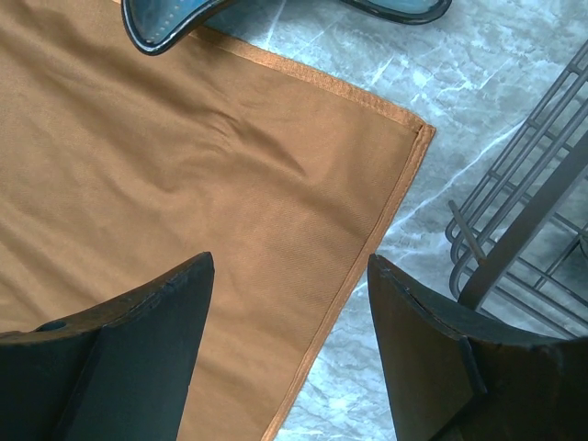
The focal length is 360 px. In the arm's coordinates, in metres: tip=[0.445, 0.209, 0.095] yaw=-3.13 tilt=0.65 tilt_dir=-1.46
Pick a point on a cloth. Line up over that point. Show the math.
Cloth: pixel (217, 146)
Spot straight below the gripper: (303, 219)
Gap right in the picture ~ -0.051 m
Gap up in the picture ~ 0.046 m
Picture right, in the arm's axes = (cos(yaw), sin(yaw)) = (cos(-3.13), sin(-3.13)) = (-1.000, -0.012)
Picture up, in the arm's axes = (-sin(yaw), cos(yaw)) = (0.012, -1.000)
Move = gap right * picture right + gap up * picture up = -0.051 * (-1.000, -0.012) + 0.046 * (0.012, -1.000) = (0.052, -0.045) m
New position = tip + move = (0.445, 0.209) + (0.052, -0.045) = (0.497, 0.164) m
Distance to move = sqrt(0.052**2 + (-0.045)**2) = 0.069 m
Lined up before moving (within 0.02 m)? 0.069 >= 0.02, so no
